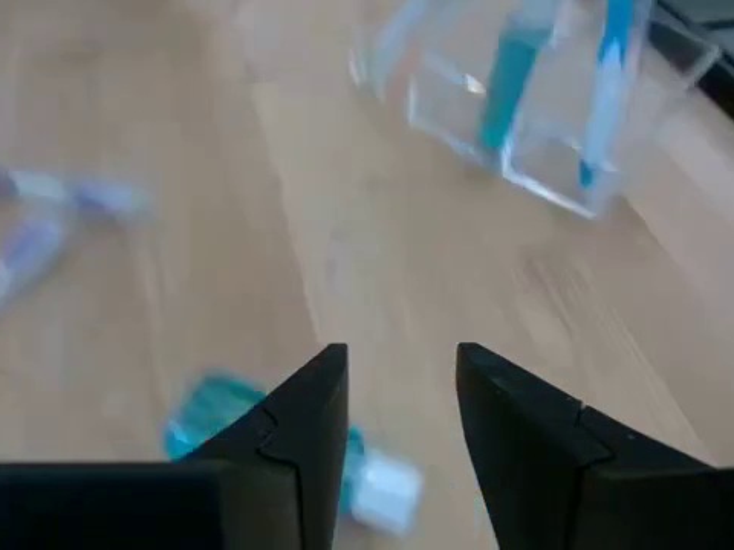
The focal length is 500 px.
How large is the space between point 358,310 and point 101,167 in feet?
0.54

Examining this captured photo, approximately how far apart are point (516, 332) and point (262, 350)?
0.370ft

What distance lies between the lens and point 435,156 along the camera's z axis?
28.5 cm

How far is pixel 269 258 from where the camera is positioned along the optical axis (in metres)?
0.24

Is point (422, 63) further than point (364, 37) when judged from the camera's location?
No

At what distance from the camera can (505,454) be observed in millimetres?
81

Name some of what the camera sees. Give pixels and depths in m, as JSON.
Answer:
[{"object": "tube", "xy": [208, 410], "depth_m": 0.175}]

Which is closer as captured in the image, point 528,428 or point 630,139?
point 528,428

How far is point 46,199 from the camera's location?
24.6 centimetres

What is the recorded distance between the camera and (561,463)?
0.207 ft

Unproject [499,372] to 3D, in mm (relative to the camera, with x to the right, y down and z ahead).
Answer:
(24, 17, 90)

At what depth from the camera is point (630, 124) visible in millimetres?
315

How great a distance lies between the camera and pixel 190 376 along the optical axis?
0.659 feet

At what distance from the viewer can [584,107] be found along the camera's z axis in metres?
0.32

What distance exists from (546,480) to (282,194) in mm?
217

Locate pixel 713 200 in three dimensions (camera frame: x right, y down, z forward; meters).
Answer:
(0.194, -0.042, 0.280)

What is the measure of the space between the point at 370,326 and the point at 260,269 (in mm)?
59

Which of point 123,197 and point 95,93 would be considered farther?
point 95,93
